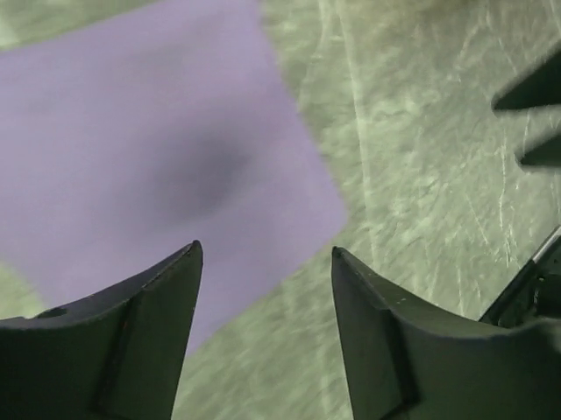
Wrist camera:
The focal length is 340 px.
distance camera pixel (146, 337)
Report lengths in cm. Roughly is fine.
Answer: 9 cm
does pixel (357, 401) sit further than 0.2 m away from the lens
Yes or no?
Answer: no
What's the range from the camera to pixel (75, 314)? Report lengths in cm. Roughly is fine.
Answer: 7 cm
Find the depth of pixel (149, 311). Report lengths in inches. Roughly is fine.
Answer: 4 in
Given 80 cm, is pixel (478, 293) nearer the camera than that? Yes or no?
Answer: yes
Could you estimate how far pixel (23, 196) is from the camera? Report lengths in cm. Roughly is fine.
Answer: 22 cm
